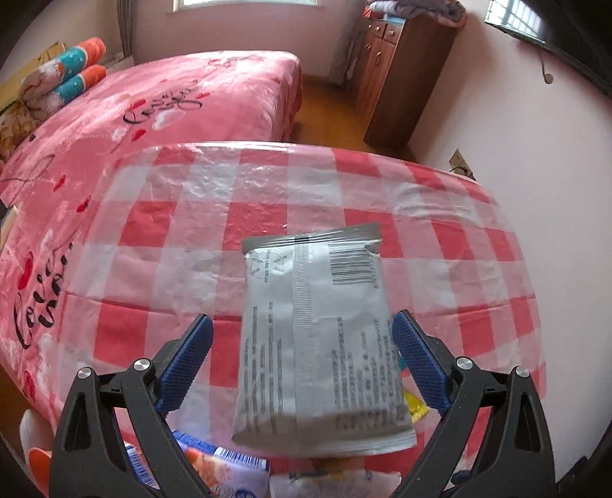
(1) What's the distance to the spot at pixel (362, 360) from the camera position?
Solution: Approximately 10.2 centimeters.
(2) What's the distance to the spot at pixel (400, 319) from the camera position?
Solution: Approximately 10.2 centimeters.
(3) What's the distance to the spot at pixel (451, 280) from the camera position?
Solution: Approximately 20.8 centimeters.
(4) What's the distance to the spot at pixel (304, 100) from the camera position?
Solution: Approximately 156.3 centimeters.
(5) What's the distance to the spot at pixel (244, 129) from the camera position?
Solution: Approximately 45.6 centimeters.
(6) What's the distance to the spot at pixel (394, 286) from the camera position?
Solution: Approximately 19.6 centimeters.
